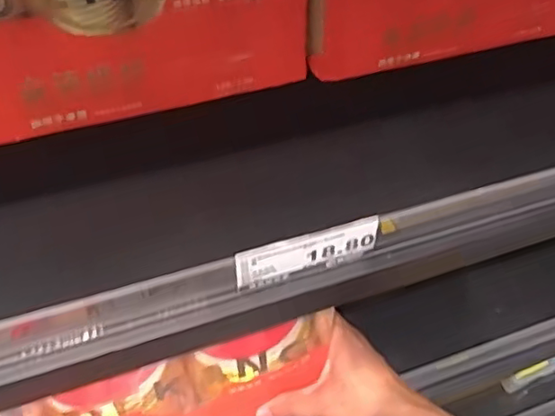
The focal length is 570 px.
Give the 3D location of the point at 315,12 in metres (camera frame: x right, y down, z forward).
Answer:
(0.032, -0.166, 0.455)

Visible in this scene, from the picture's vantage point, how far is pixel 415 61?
503 mm

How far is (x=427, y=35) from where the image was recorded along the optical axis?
486mm

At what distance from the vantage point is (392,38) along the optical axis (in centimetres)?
47.1

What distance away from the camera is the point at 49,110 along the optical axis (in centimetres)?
44.0

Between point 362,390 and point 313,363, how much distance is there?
0.045 meters

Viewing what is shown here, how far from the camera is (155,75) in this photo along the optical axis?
0.441 m

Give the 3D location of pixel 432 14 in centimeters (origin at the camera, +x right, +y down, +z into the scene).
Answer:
(13.6, -17.0, 47.0)

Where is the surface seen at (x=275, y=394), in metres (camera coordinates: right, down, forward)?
(0.001, 0.148, 0.524)

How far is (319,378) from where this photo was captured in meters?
0.514

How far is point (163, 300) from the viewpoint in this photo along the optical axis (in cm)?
58.9

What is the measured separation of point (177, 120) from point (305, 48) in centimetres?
19.3

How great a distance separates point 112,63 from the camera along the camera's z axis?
16.55 inches

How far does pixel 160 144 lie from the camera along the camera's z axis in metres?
0.613
